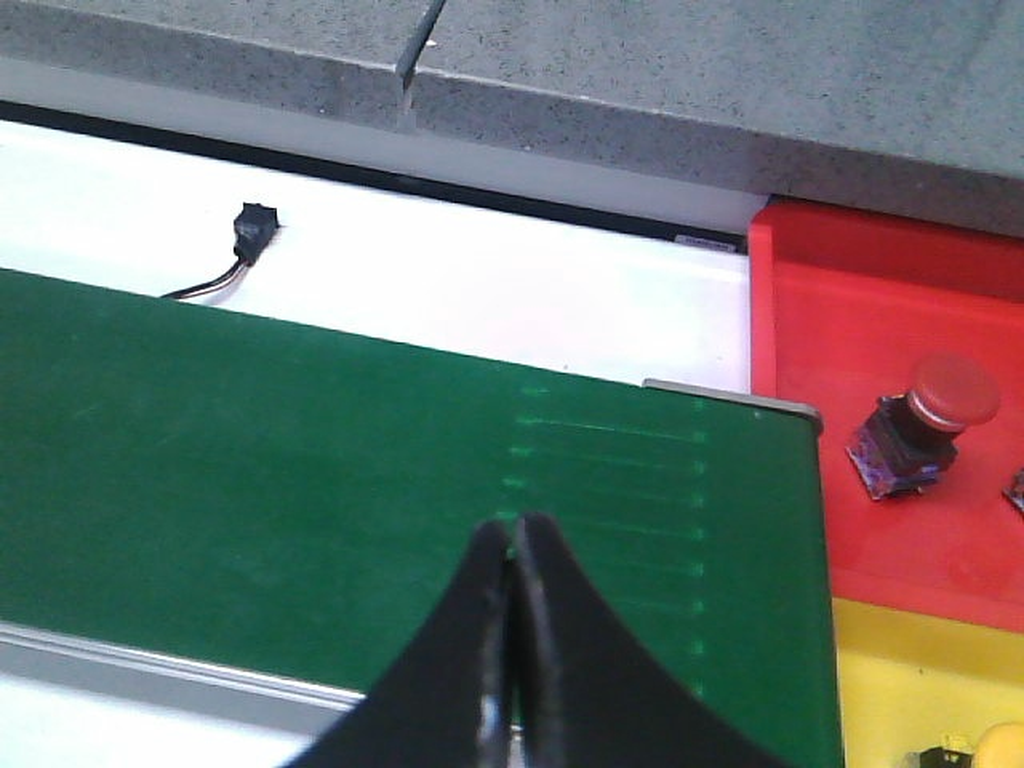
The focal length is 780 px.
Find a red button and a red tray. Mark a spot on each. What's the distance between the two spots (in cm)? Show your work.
Red button: at (954, 392), depth ≈ 34.5 cm
Red tray: at (858, 295), depth ≈ 48.4 cm
Gap in the image plane ≈ 5.8 cm
Depth gap = 48.4 − 34.5 = 13.9 cm
Total distance = √(gap in the image plane² + depth gap²) = √(5.8² + 13.9²) = 15.1 cm
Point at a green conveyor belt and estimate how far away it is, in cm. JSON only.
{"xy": [236, 488], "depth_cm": 30.3}
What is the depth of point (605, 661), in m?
0.076
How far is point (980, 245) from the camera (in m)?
0.460
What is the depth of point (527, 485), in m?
0.314
